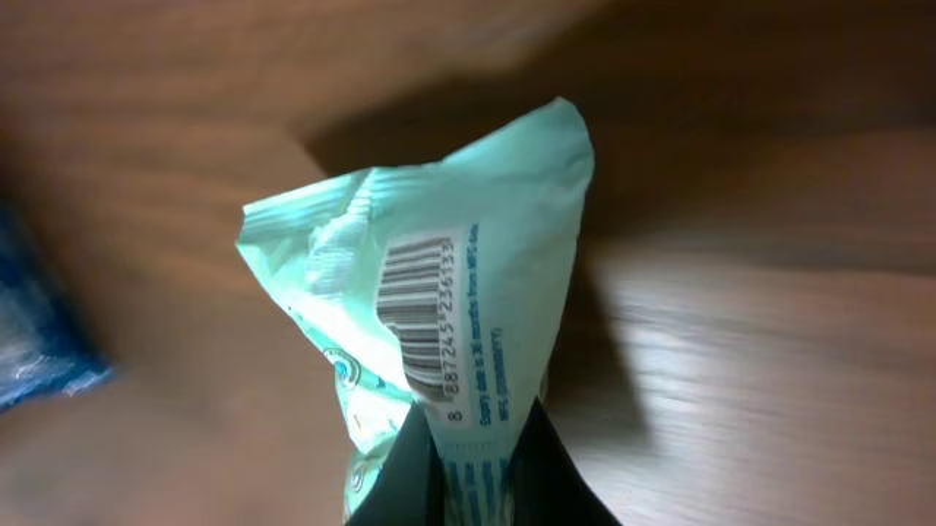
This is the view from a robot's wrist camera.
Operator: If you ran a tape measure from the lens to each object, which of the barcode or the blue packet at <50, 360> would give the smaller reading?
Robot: The barcode.
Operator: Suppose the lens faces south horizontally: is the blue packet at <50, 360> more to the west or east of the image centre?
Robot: East.
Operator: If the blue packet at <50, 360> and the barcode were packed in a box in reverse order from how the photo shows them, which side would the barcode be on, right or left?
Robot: Left.
